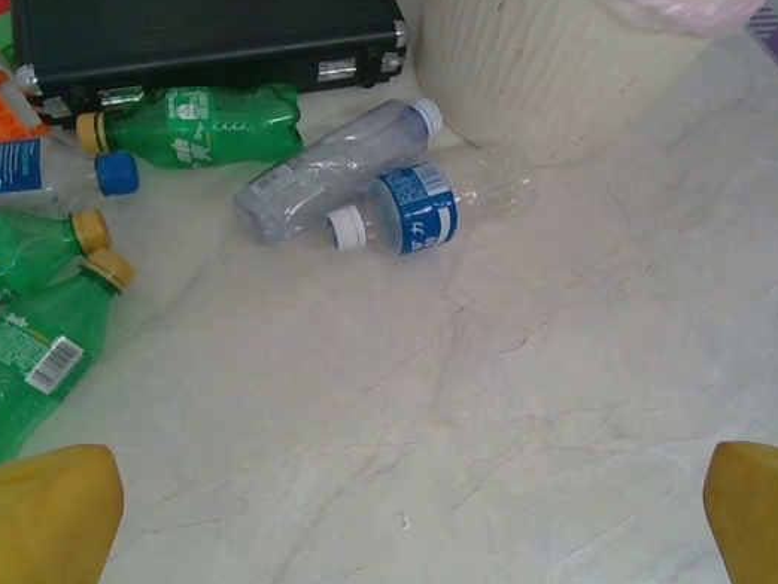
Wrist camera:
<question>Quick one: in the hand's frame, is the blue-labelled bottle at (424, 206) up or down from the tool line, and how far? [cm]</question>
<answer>8.0 centimeters down</answer>
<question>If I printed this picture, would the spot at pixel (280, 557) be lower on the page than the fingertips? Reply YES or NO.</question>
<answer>YES</answer>
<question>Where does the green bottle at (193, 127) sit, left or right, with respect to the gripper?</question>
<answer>Left</answer>
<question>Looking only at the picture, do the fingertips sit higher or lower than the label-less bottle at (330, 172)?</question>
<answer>Lower</answer>
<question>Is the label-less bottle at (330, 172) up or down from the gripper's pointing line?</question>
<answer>Down</answer>
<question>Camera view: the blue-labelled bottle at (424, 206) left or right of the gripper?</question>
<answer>Right</answer>
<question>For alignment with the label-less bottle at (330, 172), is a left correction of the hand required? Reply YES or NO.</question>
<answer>YES</answer>
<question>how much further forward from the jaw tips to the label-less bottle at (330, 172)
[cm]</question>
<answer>~34.9 centimeters</answer>
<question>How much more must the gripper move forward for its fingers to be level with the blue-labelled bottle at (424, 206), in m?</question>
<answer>~0.324 meters</answer>
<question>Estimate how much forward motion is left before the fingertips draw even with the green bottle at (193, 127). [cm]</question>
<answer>~35.2 centimeters</answer>
